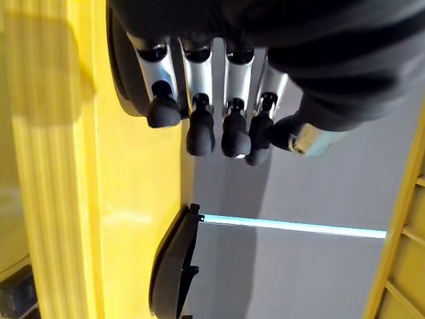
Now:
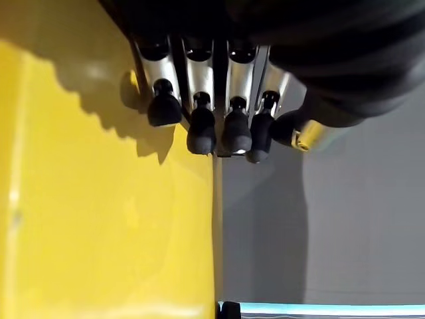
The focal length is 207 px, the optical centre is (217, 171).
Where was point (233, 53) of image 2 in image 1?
on the gripper
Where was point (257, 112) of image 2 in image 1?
on the gripper
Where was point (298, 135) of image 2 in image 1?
on the gripper
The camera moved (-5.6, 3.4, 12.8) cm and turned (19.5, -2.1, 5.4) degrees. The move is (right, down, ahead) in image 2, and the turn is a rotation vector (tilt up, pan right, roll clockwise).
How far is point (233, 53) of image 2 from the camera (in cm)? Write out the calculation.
Same point in image 1: it moves with the camera, so can't triangulate
Depth: about 8.1 cm
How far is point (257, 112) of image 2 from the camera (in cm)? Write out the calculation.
Same point in image 1: it moves with the camera, so can't triangulate
Depth: about 10.4 cm
